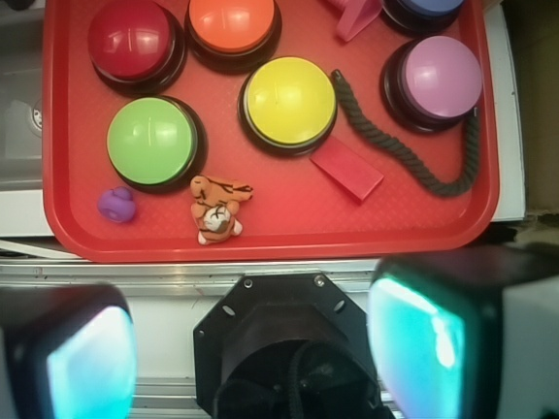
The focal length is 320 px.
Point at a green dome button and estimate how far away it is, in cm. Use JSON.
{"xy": [151, 141], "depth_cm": 25.1}
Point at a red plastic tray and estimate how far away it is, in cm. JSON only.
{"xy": [282, 239], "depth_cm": 28.0}
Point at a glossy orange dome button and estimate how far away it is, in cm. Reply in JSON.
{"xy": [232, 14], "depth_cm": 26.1}
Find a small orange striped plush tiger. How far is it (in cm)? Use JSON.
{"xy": [216, 208], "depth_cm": 25.7}
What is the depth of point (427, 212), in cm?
28.8
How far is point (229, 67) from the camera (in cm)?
28.3
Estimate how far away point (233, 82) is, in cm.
28.9
